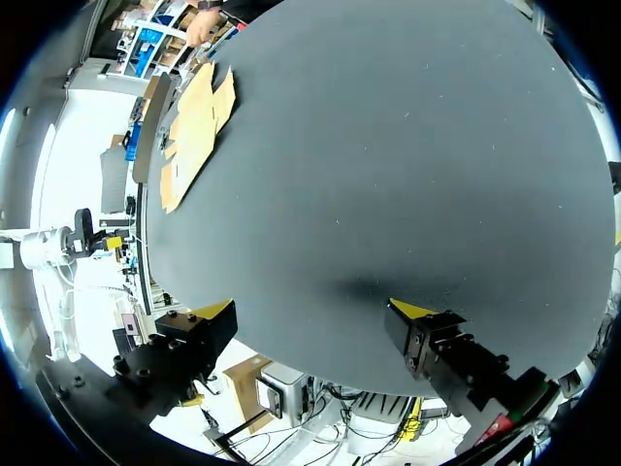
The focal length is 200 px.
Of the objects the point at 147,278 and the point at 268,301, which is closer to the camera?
the point at 268,301

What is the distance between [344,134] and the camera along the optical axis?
0.170m

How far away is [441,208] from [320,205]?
10.4cm

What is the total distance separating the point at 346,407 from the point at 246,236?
1117 millimetres

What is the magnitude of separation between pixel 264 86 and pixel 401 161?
0.745 feet

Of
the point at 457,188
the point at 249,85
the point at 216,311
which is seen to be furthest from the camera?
the point at 249,85

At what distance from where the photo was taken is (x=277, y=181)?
0.707ft

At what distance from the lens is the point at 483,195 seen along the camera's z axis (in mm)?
108

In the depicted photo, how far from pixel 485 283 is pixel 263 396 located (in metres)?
1.265

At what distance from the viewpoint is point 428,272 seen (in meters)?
0.134

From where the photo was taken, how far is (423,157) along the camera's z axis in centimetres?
13.3

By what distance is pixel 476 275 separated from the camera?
112 millimetres

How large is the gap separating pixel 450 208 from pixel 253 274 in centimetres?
21.8

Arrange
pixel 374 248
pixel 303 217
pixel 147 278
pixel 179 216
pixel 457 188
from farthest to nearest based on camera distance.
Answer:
pixel 147 278 → pixel 179 216 → pixel 303 217 → pixel 374 248 → pixel 457 188

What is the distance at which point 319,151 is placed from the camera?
0.185 meters

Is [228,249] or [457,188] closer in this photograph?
[457,188]

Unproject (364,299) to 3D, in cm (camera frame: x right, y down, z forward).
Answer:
(4.4, 5.6, 16.3)

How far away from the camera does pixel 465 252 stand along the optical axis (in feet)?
0.387

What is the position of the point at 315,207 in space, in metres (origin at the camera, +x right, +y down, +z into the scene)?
(0.003, -0.024, 0.188)

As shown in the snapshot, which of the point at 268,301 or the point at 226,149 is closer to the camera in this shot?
the point at 268,301

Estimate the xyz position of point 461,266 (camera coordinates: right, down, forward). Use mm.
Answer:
(109, 24, 120)

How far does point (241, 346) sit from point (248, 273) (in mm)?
1728

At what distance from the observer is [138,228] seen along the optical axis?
1057 millimetres
